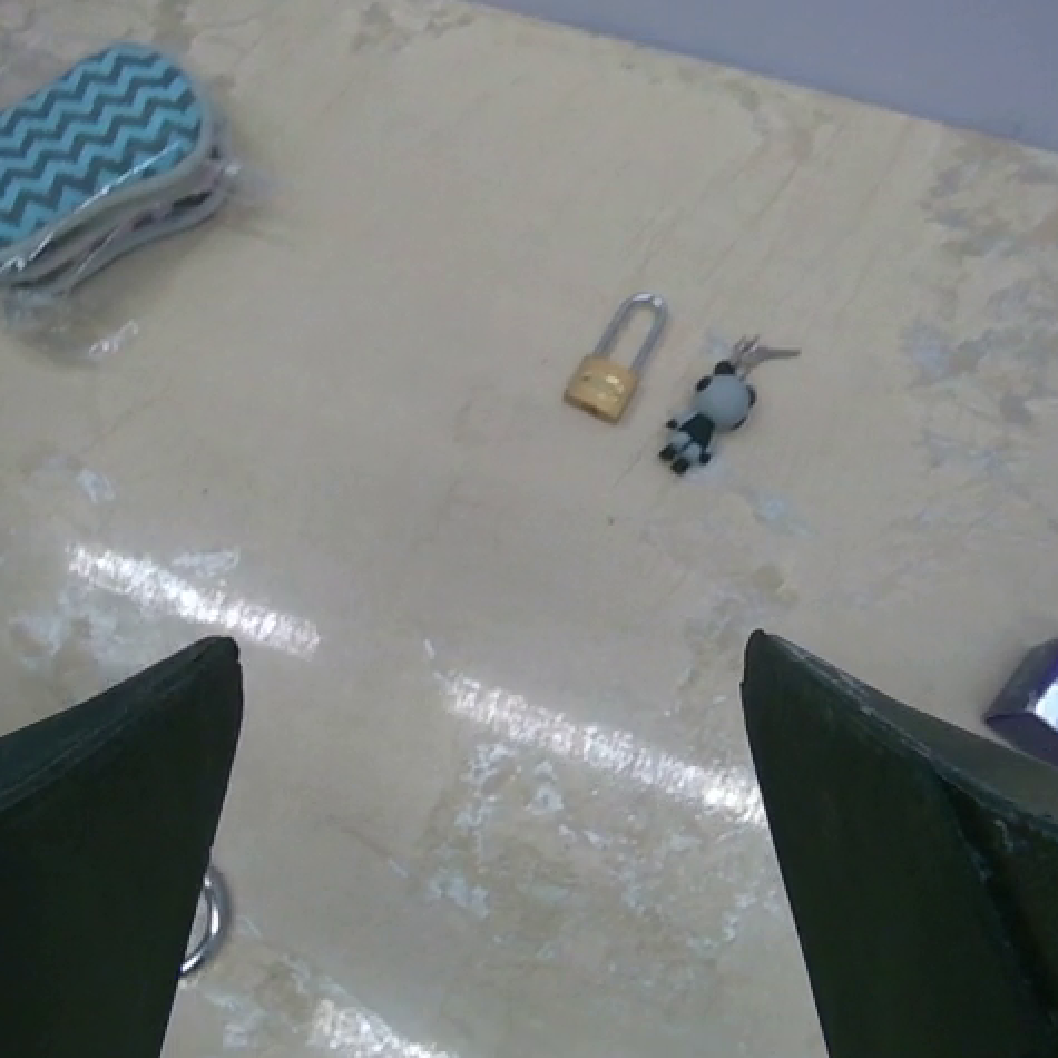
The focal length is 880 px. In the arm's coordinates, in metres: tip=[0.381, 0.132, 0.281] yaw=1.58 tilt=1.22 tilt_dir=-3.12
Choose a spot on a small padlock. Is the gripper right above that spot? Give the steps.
Small padlock: pixel (602, 388)
Going straight down, the gripper lands at: (512, 783)
Error right in the image ≈ 0.046 m
Error up in the image ≈ 0.191 m
Image right, in the arm's axes = (cos(yaw), sin(yaw)) = (cos(1.58), sin(1.58)) = (-0.009, 1.000)
Image up, in the arm's axes = (-sin(yaw), cos(yaw)) = (-1.000, -0.009)
Move = error right × image right + error up × image up = 0.046 × (-0.009, 1.000) + 0.191 × (-1.000, -0.009) = (-0.191, 0.044) m
New position = tip + move = (0.381, 0.132) + (-0.191, 0.044) = (0.190, 0.176) m
Length of the move = √((-0.191)² + 0.044²) = 0.196 m
Lined up (within 0.02 m)? 0.196 ≥ 0.02, so no
